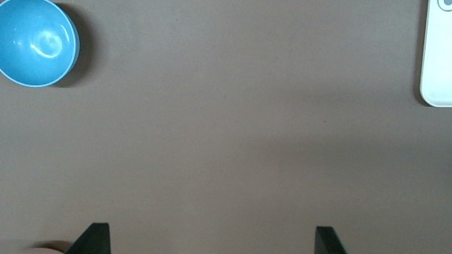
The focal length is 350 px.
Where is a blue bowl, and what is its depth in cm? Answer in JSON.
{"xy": [32, 43], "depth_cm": 55.1}
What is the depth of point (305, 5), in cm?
55.4
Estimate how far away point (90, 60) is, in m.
0.569
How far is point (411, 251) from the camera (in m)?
0.628
